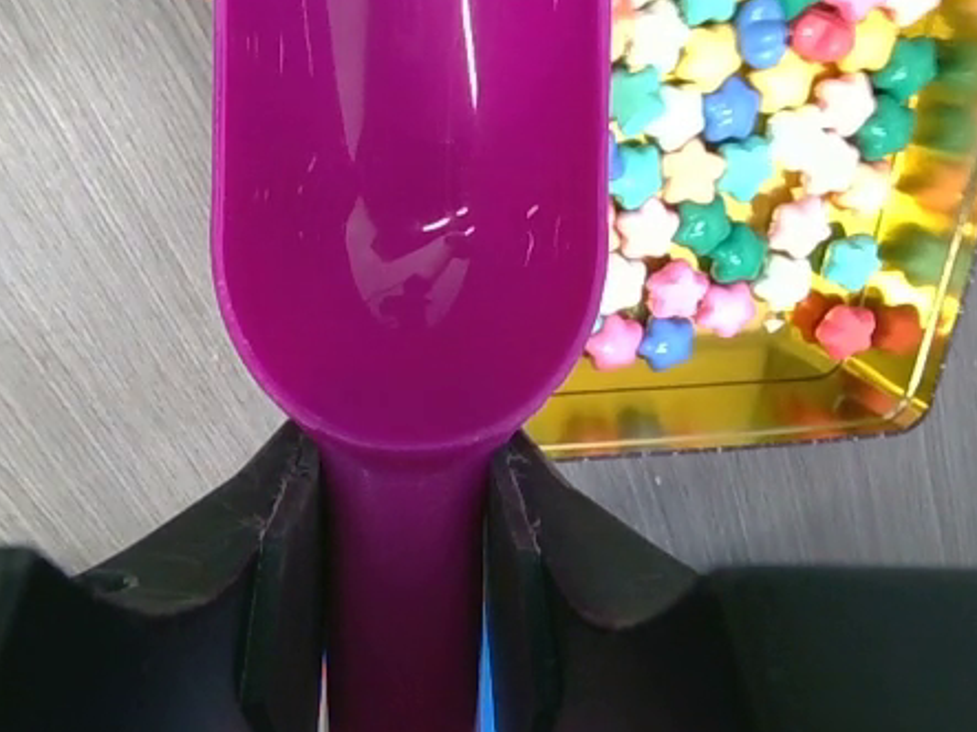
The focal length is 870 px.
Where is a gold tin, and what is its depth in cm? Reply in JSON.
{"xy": [759, 386], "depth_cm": 33.2}
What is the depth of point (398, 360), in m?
0.12
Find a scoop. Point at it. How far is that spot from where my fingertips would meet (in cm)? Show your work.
Where the fingertips would meet: pixel (410, 423), depth ≈ 14.9 cm
Scoop: pixel (411, 38), depth ≈ 12.7 cm
Ahead = object depth - fingertip depth = 12.7 - 14.9 = -2.2 cm
Right of the fingertips ≈ 0.1 cm
Down from the fingertips ≈ -5.9 cm
Distance = sqrt(ahead^2 + right^2 + down^2) = sqrt((-2.2)^2 + 0.1^2 + (-5.9)^2) = 6.3 cm
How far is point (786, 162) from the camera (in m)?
0.31
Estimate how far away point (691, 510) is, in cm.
39.0
